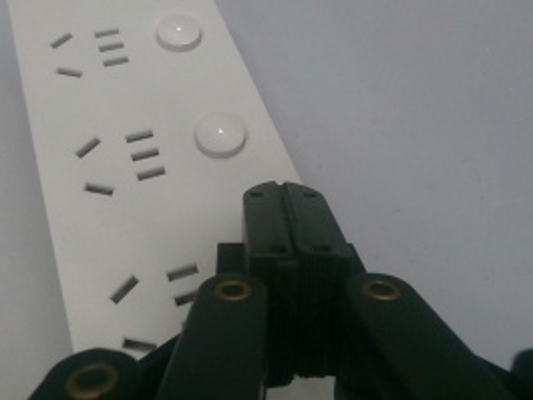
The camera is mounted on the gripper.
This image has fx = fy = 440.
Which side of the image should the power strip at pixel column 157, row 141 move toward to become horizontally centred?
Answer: right
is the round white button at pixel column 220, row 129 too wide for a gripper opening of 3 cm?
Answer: nope
